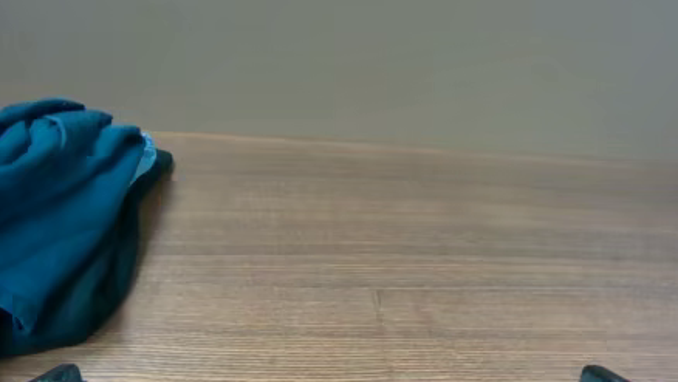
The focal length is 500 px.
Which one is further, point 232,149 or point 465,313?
point 232,149

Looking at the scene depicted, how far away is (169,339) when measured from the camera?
0.325 metres

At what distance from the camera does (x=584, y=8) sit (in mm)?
572

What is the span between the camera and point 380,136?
0.639 m

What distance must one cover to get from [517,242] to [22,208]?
404 mm

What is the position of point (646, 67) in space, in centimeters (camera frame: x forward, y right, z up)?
(61.5, 37.3, 15.0)

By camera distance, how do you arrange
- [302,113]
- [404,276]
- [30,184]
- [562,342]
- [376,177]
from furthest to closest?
[302,113]
[376,177]
[404,276]
[562,342]
[30,184]

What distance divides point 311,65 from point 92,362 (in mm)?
396

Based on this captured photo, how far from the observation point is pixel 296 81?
59.4 centimetres

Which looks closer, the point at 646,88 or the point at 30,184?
the point at 30,184

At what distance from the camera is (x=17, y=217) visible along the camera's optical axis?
1.006ft

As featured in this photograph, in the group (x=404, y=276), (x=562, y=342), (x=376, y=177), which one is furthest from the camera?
(x=376, y=177)

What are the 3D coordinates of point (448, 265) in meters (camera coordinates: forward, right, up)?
(0.432, 0.094, -0.064)

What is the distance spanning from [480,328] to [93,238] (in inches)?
11.08

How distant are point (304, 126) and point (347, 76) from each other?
0.266 ft

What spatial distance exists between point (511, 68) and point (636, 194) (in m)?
0.211

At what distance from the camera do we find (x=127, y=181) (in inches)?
15.96

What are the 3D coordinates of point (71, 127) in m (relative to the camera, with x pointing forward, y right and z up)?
(0.387, -0.206, 0.049)

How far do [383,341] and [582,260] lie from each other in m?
0.229

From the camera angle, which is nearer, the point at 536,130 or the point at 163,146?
the point at 163,146

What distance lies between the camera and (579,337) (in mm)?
369

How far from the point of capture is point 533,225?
0.507 metres

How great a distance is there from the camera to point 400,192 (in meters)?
0.536
